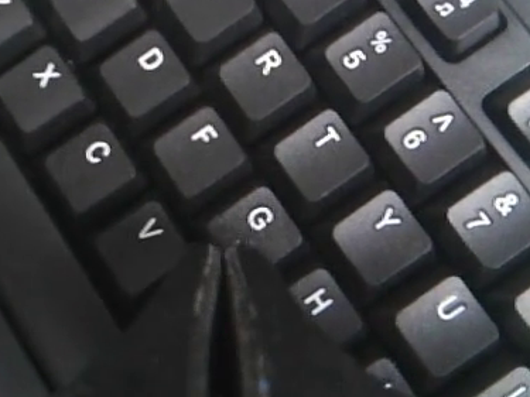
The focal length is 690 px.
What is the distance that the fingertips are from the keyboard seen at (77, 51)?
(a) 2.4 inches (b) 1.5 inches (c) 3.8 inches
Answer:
a
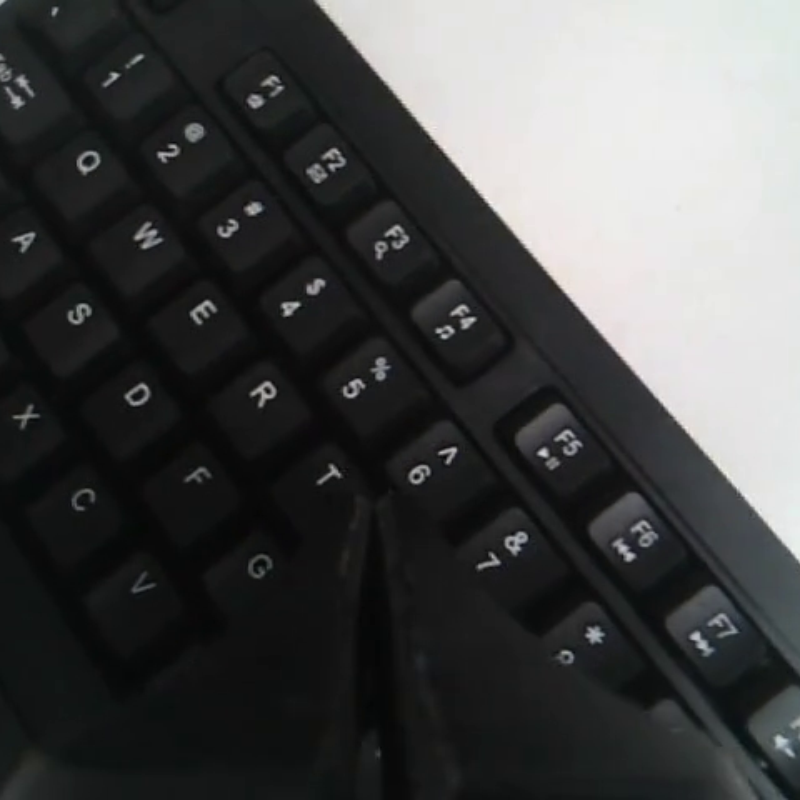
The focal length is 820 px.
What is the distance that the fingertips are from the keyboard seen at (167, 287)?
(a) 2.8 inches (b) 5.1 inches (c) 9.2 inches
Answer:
a
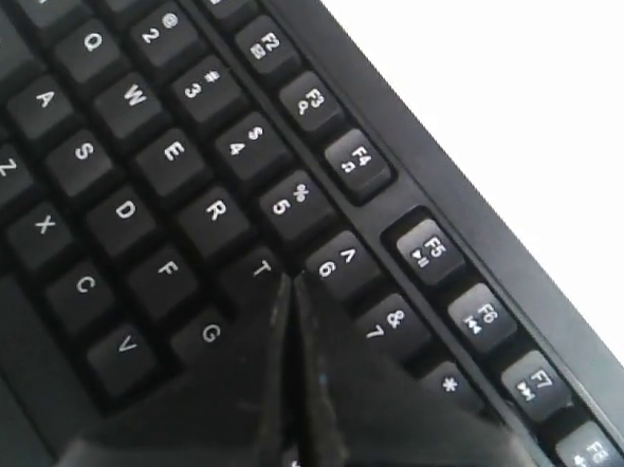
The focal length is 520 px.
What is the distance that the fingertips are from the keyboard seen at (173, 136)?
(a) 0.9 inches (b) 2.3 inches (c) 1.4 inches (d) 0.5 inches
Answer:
b
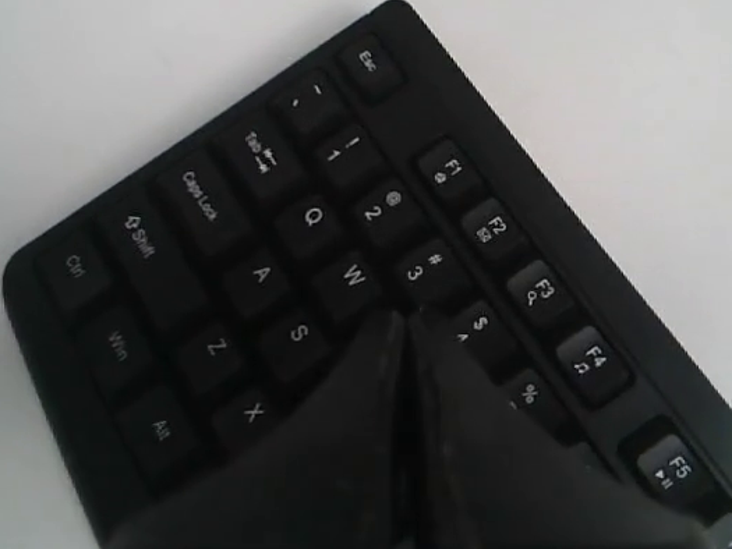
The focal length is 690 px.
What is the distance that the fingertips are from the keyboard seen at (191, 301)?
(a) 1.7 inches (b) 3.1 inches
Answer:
b
